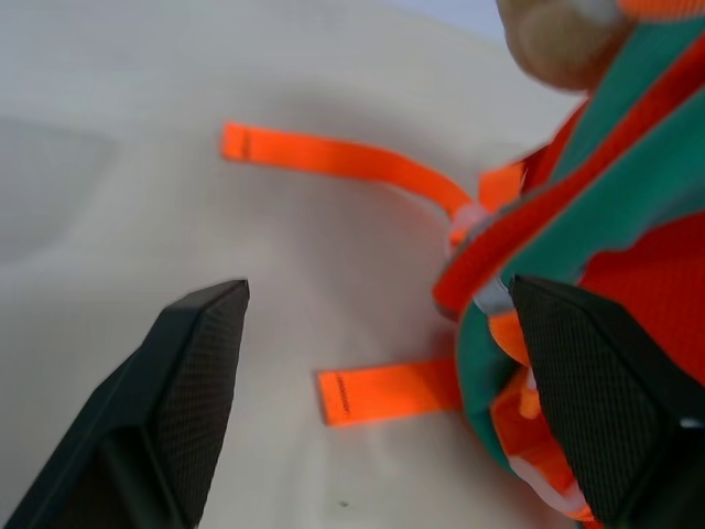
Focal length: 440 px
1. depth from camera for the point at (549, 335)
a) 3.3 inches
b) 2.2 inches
a)
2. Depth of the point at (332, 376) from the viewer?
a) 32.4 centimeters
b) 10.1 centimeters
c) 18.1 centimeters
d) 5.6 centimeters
c)
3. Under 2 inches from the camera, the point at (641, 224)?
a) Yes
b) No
b)
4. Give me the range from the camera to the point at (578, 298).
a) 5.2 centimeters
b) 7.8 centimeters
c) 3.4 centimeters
b)
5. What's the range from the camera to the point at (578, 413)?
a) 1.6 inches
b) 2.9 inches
b)
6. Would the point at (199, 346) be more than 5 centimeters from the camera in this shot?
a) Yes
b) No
a)
